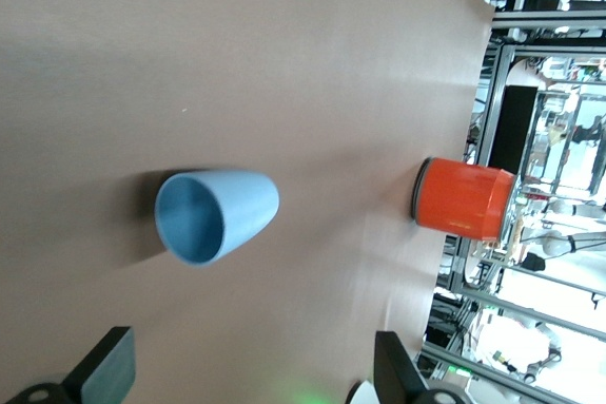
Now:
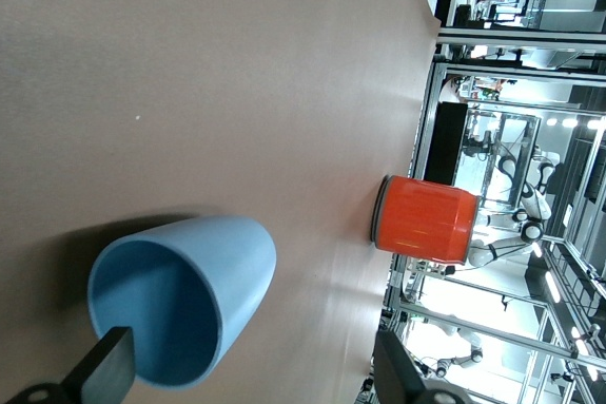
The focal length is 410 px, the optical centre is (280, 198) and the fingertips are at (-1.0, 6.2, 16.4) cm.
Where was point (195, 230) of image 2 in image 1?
[220, 175]
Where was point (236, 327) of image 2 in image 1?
[237, 238]
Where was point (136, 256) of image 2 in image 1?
[185, 187]
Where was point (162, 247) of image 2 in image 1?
[200, 183]
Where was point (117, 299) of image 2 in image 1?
[174, 211]
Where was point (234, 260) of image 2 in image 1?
[238, 198]
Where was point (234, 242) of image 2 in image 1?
[244, 186]
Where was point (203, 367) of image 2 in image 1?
[214, 253]
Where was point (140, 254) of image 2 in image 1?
[188, 186]
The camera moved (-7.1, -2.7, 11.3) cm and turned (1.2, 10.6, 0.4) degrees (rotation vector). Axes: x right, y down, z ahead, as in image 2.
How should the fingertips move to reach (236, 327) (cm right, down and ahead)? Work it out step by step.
Match in image 1: (237, 238)
Lens distortion: small
With the camera's turn undone = (237, 238) rotated by (-1.2, -10.6, -0.4) degrees = (158, 249)
Disparity in x = 158 - 236 = -78 px
Pixels from centre = 158 - 280 = -122 px
Depth = (focal length × move right - pixels from centre × move ahead) / disparity = (410 × (-7.1) - (-122) × 11.3) / (-78) = (-2911 - (-1378.6)) / (-78) = -1532.4 / (-78) = 19.6 cm
Right of the camera = (x - centre x) × depth / focal length = (236 - 280) × 19.6 / 410 = -2.1 cm
Down from the camera = (y - centre y) × depth / focal length = (327 - 198) × 19.6 / 410 = 6.2 cm
From the fingertips = (right, down, depth) - fingertips = (-2.1, 6.2, 19.6) - (-1.0, 6.2, 16.4) = (-1.1, 0.0, 3.2) cm
Between the fingers? no
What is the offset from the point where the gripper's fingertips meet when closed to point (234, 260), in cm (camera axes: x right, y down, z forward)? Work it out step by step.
Match in image 1: (238, 198)
Lens distortion: small
With the camera's turn undone = (238, 198) rotated by (-1.2, -10.6, -0.4) degrees = (159, 207)
Disparity in x = 159 - 234 = -75 px
Pixels from centre = 159 - 280 = -121 px
Depth = (focal length × move right - pixels from centre × move ahead) / disparity = (410 × (-7.1) - (-121) × 11.3) / (-75) = (-2911 - (-1367.3)) / (-75) = -1543.7 / (-75) = 20.6 cm
Right of the camera = (x - centre x) × depth / focal length = (234 - 280) × 20.6 / 410 = -2.3 cm
Down from the camera = (y - centre y) × depth / focal length = (260 - 198) × 20.6 / 410 = 3.1 cm
From the fingertips = (right, down, depth) - fingertips = (-2.3, 3.1, 20.6) - (-1.0, 6.2, 16.4) = (-1.3, -3.1, 4.2) cm
Between the fingers? no
